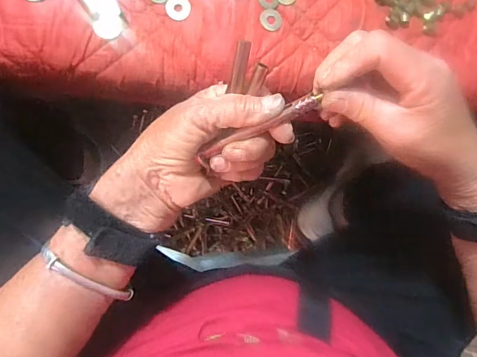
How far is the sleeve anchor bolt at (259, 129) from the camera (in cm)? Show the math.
Edges: (199, 153), (322, 98)
Physical size ~ 9.3 cm
Size in pixels = sqrt((322 - 199)**2 + (153 - 98)**2) = 135 px
Focal length ~ 400 px
Distance = focal length * physical size / size in pixels = 400 * 9.3 / 135 = 27.6 cm
